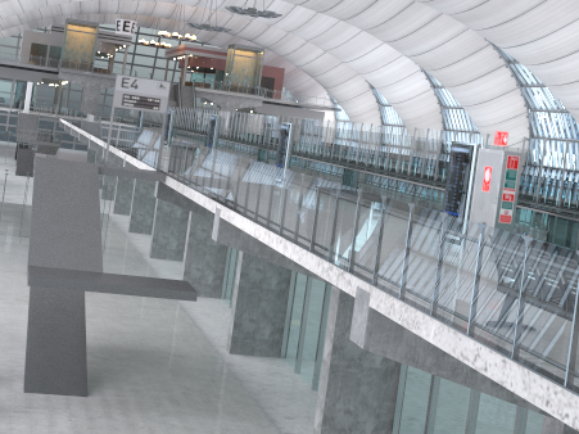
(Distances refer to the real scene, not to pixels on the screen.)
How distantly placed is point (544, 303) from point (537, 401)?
2.57 ft

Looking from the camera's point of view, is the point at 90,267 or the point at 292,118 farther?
the point at 292,118

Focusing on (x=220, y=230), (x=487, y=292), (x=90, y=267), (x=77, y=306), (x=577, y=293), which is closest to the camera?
(x=577, y=293)

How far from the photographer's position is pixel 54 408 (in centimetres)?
2511

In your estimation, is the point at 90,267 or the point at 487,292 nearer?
the point at 487,292

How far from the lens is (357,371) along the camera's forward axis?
2432 cm

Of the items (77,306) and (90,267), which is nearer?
(90,267)

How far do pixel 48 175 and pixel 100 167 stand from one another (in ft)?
5.48

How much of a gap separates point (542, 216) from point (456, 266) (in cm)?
902

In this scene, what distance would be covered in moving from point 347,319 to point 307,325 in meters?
7.94

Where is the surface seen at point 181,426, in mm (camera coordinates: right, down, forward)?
(-2323, 4507, 25039)

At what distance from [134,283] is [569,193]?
952cm

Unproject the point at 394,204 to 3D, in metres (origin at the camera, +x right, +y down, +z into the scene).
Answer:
(1.21, -0.14, 13.05)

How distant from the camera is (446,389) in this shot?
72.6ft

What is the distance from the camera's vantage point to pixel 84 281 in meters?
24.4

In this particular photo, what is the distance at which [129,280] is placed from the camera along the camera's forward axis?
83.2ft

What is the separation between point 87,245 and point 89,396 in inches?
136

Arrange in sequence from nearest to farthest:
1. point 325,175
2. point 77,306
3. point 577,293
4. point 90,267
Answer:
point 577,293
point 90,267
point 77,306
point 325,175

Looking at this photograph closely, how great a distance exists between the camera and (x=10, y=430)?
23.1 m

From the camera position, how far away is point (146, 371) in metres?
29.8

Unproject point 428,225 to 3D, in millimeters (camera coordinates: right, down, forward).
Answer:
(1455, 84, 11967)

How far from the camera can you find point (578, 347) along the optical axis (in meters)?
8.70

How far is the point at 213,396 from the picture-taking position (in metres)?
28.2
